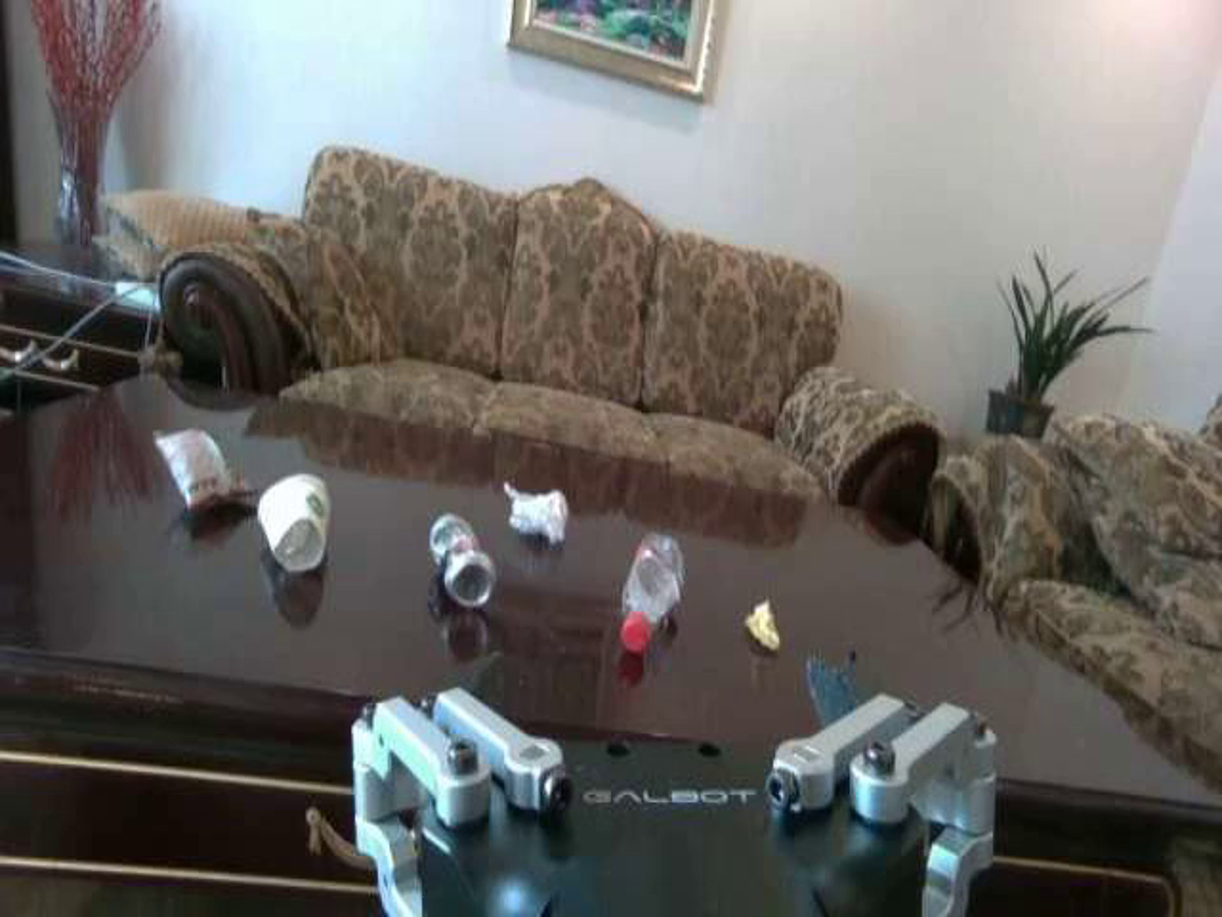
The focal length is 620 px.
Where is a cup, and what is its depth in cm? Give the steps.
Pixel: (294, 507)
Opposite edges: (260, 523), (327, 523)
Apparent size = 327 - 260 = 67 px
Real size: about 8.1 cm
Depth = focal length * real size / apparent size = 620 * 8.1 / 67 = 75.0 cm
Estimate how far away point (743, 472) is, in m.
1.897
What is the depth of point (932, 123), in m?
2.691
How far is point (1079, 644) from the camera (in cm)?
136.3
